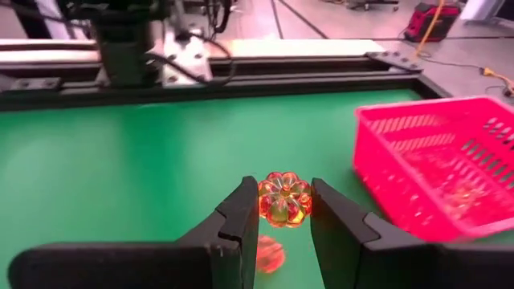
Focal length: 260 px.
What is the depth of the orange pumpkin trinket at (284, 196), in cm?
10.1
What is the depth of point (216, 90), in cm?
29.1
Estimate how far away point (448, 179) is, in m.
0.241
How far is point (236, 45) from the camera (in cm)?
41.4
